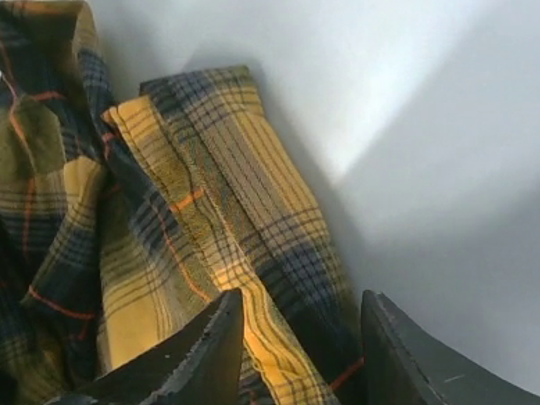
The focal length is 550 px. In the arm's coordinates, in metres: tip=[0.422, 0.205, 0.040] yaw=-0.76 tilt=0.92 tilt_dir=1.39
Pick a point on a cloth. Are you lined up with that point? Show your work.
Cloth: pixel (85, 221)
Going straight down, the gripper lands at: (308, 285)
Gap right in the image: about -0.101 m
Gap up in the image: about 0.010 m
Image right, in the arm's axes = (cos(yaw), sin(yaw)) = (cos(-0.76), sin(-0.76)) = (0.725, -0.689)
Image up, in the arm's axes = (-sin(yaw), cos(yaw)) = (0.689, 0.725)
Move = gap right * image right + gap up * image up = -0.101 * (0.725, -0.689) + 0.010 * (0.689, 0.725) = (-0.066, 0.077) m
Target = tip + move = (0.422, 0.205) + (-0.066, 0.077) = (0.356, 0.282) m
Length of the move = sqrt((-0.066)^2 + 0.077^2) = 0.101 m
Lined up (within 0.02 m)? 0.101 >= 0.02, so no
